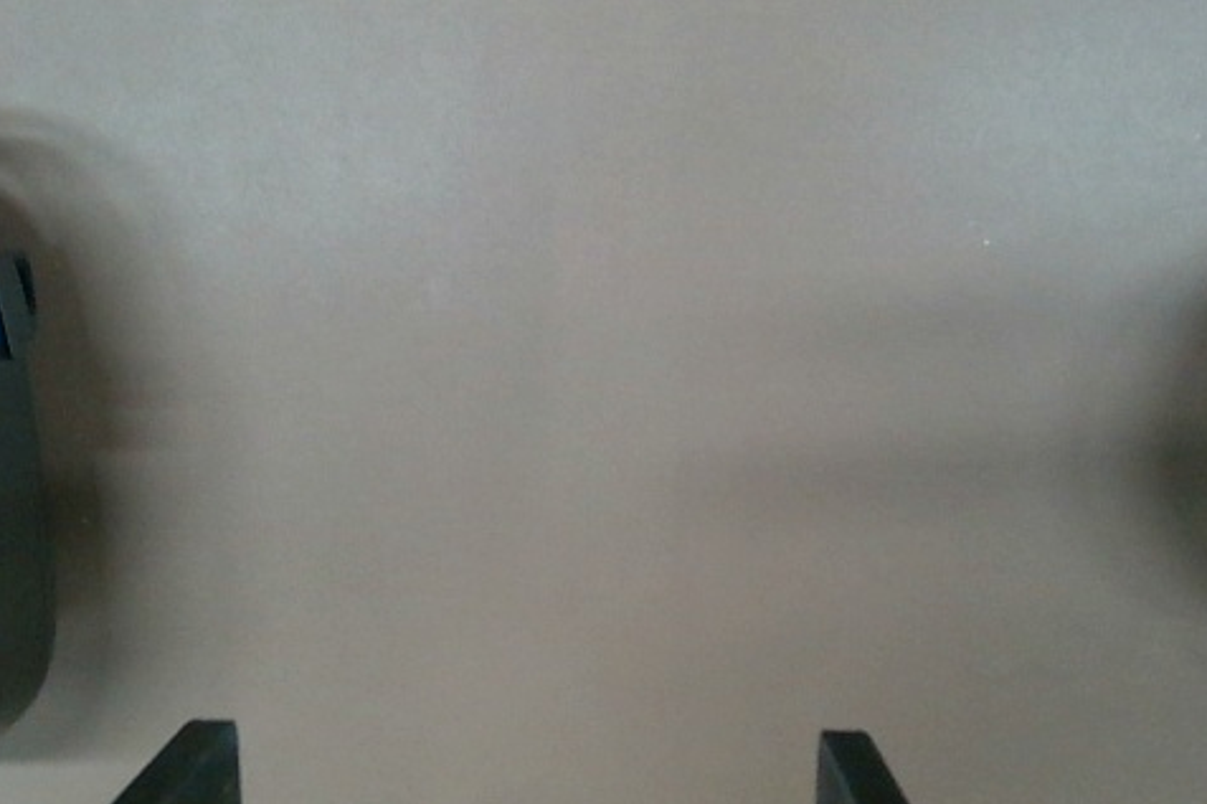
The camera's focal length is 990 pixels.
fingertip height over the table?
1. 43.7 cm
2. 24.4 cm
1
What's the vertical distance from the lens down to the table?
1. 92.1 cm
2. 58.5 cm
2
